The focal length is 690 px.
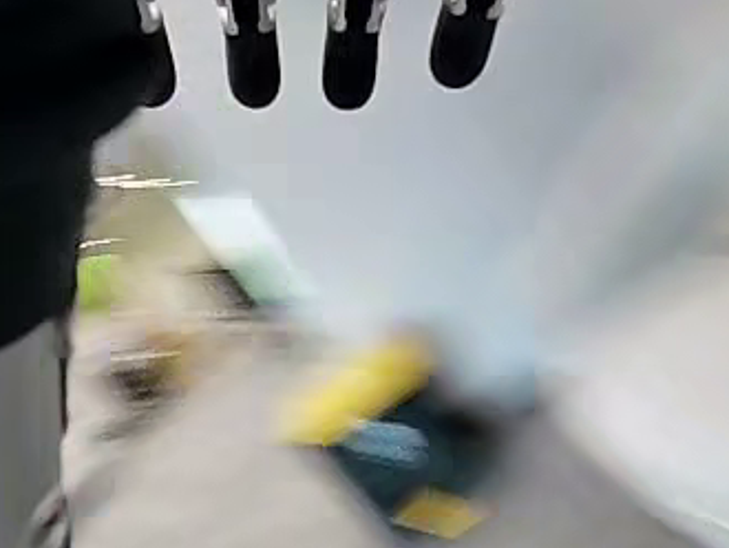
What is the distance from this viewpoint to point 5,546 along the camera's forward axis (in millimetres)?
160

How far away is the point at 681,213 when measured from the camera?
111.9 cm

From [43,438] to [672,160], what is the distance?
1099 millimetres

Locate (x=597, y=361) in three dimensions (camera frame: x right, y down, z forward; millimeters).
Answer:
(306, 115, 1040)

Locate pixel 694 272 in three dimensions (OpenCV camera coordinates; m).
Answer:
(0.458, -0.006, 1.117)

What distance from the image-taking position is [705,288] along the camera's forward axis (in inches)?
39.06

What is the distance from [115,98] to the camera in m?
0.062

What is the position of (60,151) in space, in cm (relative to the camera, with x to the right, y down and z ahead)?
(-2.8, -1.2, 6.1)

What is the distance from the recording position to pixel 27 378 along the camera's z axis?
3.99 inches

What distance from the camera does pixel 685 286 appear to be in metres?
1.031

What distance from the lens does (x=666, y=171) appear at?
43.59 inches

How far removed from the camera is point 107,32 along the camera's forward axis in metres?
0.059

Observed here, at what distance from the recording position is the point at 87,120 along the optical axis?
60 millimetres
